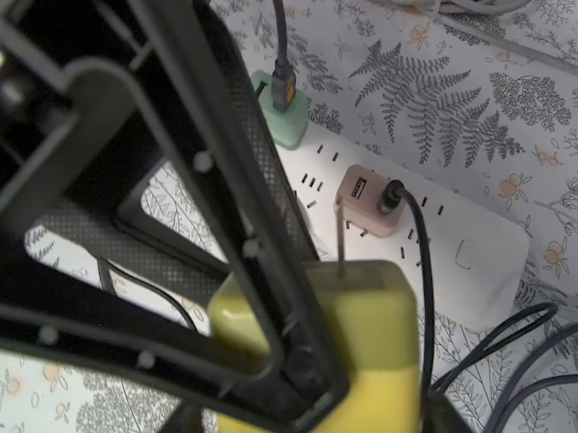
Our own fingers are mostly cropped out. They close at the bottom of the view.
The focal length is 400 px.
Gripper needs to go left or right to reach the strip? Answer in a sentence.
To center on the strip, the arm must translate right.
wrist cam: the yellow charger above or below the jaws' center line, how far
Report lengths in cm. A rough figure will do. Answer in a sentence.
Seen from the wrist camera, the yellow charger sits off the gripper axis vertically, at 3 cm up.
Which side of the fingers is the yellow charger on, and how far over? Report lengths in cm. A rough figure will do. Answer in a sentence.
To be in line with the yellow charger, the fingertips should slide 1 cm right.
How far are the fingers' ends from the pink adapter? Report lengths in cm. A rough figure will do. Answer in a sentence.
The distance separating the pink adapter from the fingertips is 16 cm.
